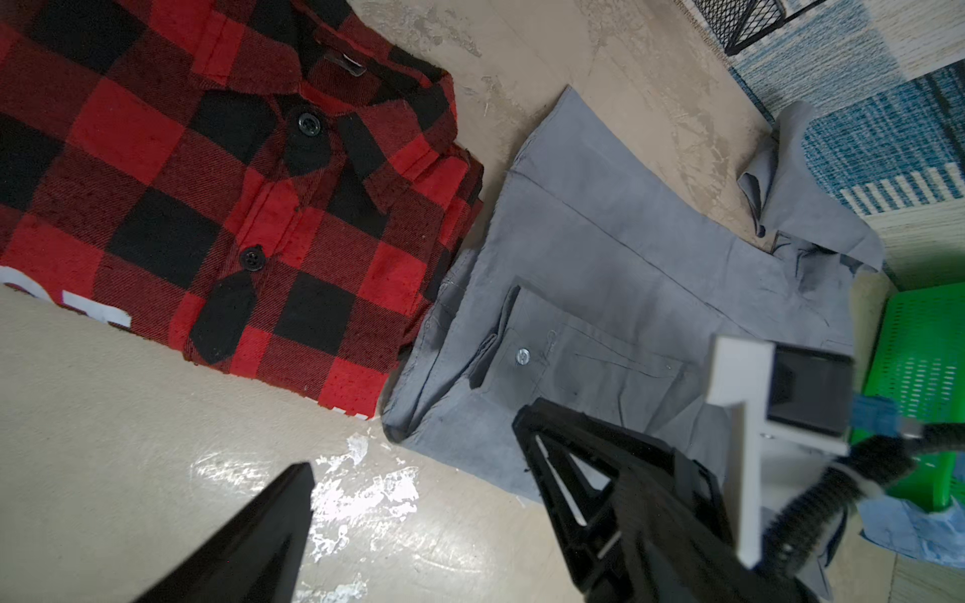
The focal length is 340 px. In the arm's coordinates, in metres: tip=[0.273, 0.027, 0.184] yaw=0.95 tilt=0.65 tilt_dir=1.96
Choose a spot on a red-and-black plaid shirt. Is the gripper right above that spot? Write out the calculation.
Red-and-black plaid shirt: at (182, 182)
Going straight down, the gripper lands at: (380, 391)
Error right in the image: about -0.109 m
Error up in the image: about 0.114 m
Image right, in the arm's axes = (cos(yaw), sin(yaw)) = (cos(0.95), sin(0.95)) = (0.582, 0.813)
Image up, in the arm's axes = (-sin(yaw), cos(yaw)) = (-0.813, 0.582)
Move = error right * image right + error up * image up = -0.109 * (0.582, 0.813) + 0.114 * (-0.813, 0.582) = (-0.156, -0.022) m
Goal = tip + move = (0.273, 0.027) + (-0.156, -0.022) = (0.117, 0.005) m
Distance to move = sqrt((-0.156)^2 + (-0.022)^2) = 0.158 m
Lined up (within 0.02 m)? 0.158 >= 0.02, so no
